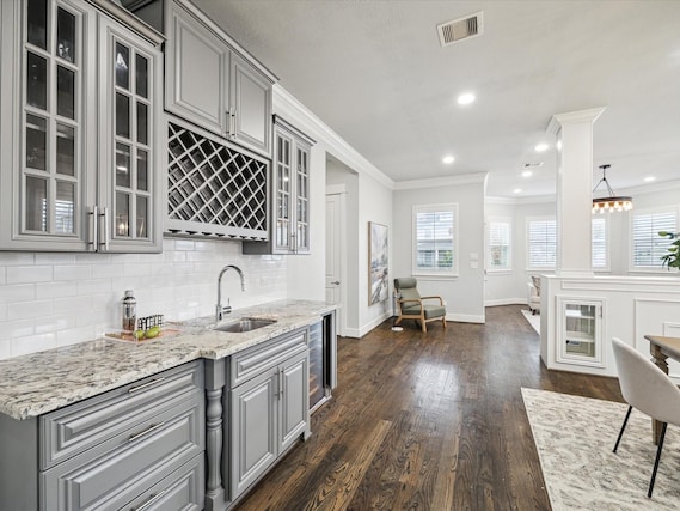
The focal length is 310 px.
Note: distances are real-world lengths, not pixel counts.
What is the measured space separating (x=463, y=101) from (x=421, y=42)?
110 centimetres

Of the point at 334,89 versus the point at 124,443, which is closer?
the point at 124,443

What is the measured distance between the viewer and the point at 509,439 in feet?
7.50

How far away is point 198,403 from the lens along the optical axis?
59.3 inches

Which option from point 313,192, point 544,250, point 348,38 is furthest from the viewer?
point 544,250

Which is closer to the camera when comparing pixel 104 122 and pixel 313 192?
pixel 104 122

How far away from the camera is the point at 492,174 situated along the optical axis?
19.8ft

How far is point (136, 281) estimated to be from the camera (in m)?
1.86

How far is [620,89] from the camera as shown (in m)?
2.95

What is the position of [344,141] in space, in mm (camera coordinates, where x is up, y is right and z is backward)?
(1563, 71, -4292)

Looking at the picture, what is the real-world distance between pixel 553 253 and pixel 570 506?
7838mm

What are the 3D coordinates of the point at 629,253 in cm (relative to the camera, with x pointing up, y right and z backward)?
(6, 676, -719)

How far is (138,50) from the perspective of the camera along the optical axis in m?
1.54

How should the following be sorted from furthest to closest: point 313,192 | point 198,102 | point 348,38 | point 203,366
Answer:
point 313,192 → point 348,38 → point 198,102 → point 203,366

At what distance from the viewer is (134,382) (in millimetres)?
1222

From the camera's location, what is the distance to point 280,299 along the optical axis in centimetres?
308

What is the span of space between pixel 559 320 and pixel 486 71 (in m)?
2.77

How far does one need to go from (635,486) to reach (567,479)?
35 centimetres

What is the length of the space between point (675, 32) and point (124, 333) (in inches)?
162

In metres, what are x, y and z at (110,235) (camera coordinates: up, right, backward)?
(0.09, -1.03, -1.41)

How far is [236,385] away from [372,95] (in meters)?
2.81

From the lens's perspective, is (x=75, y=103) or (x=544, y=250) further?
(x=544, y=250)

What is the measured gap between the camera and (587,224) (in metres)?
3.44
